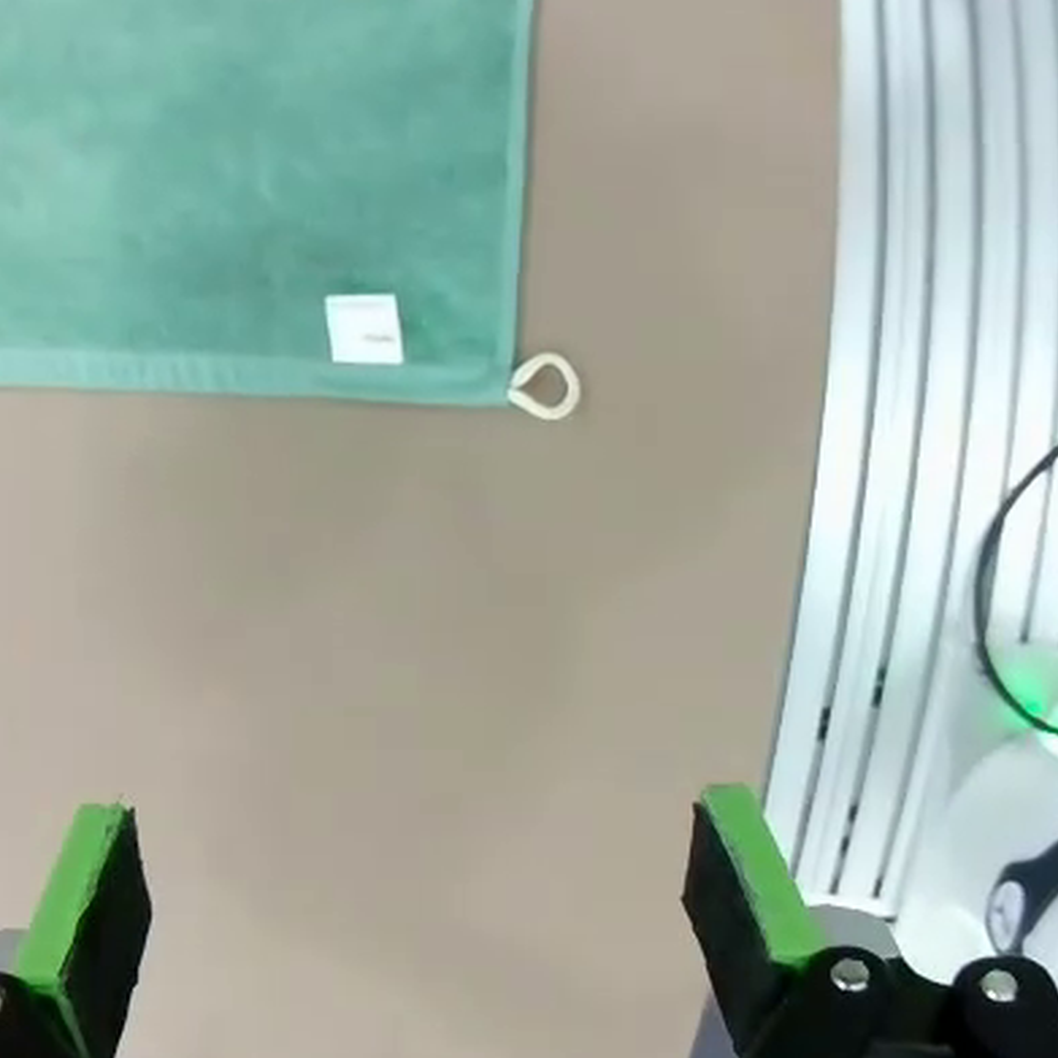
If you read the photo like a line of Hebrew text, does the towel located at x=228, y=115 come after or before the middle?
after

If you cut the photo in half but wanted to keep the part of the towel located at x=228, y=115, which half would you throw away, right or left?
right

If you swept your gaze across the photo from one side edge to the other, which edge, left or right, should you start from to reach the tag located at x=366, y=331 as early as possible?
left

